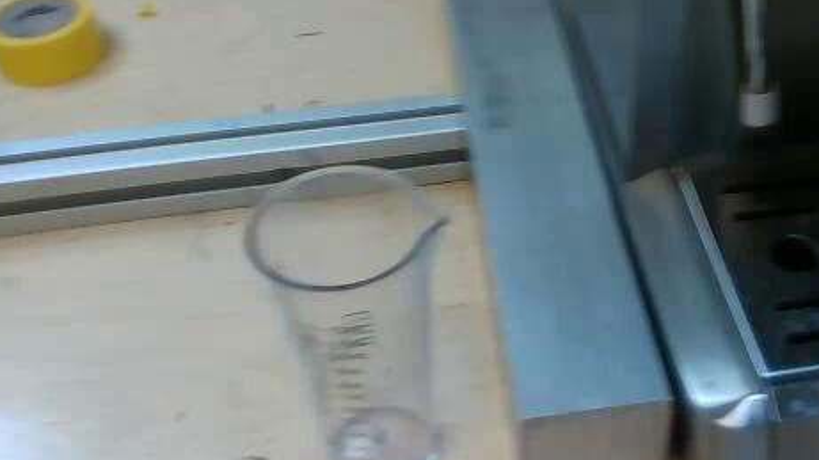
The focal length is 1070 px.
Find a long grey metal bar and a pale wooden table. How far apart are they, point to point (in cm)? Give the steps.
Long grey metal bar: pixel (555, 233), depth ≈ 41.4 cm
Pale wooden table: pixel (164, 412), depth ≈ 41.8 cm
Gap across the image ≈ 16.6 cm
Depth gap = 41.8 - 41.4 = 0.4 cm
Distance = sqrt(gap across the image^2 + depth gap^2) = sqrt(16.6^2 + 0.4^2) = 16.6 cm
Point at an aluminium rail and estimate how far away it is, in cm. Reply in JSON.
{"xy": [217, 146], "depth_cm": 48.3}
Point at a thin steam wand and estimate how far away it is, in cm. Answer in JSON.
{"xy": [754, 13], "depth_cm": 37.4}
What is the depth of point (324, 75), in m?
0.562
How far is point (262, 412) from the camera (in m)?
0.417
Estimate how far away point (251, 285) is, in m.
0.463
